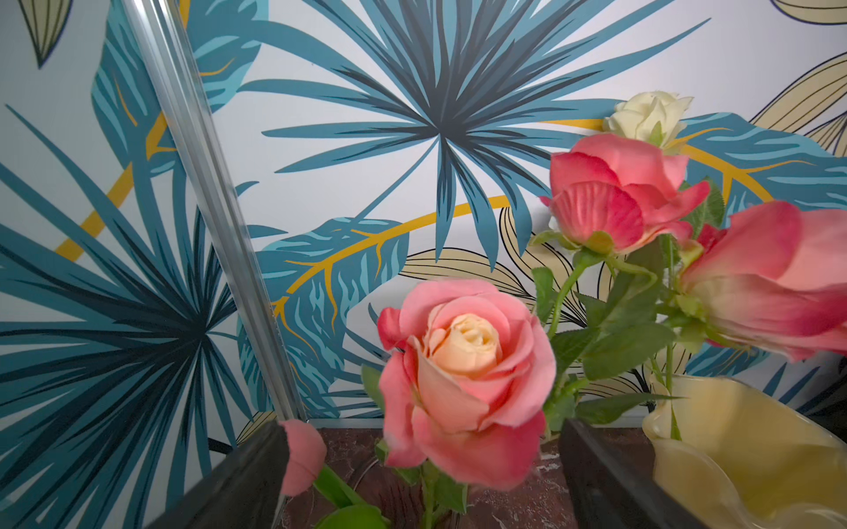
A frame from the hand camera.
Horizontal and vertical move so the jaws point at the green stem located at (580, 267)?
Right by 9.0 centimetres, then up by 1.0 centimetres

